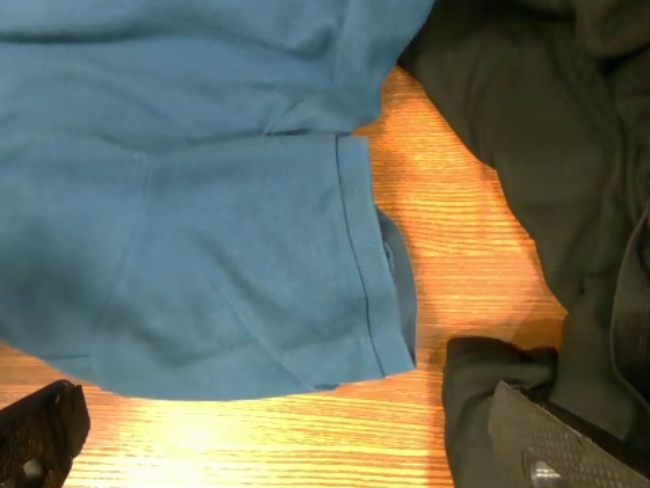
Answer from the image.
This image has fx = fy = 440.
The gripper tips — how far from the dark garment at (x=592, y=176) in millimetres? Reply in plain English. Measured from the fingertips, the dark garment at (x=592, y=176) is 239 millimetres away.
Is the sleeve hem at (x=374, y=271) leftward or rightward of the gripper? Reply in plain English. Relative to the end effector, the sleeve hem at (x=374, y=271) falls on the right.
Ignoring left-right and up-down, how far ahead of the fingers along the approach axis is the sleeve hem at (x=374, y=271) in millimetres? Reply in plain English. Along the tool axis, the sleeve hem at (x=374, y=271) sits beyond the tool tip by 153 millimetres.
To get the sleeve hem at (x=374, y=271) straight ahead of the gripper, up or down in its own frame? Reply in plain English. To aim directly at the sleeve hem at (x=374, y=271), the end effector must shift, in its own frame, down.
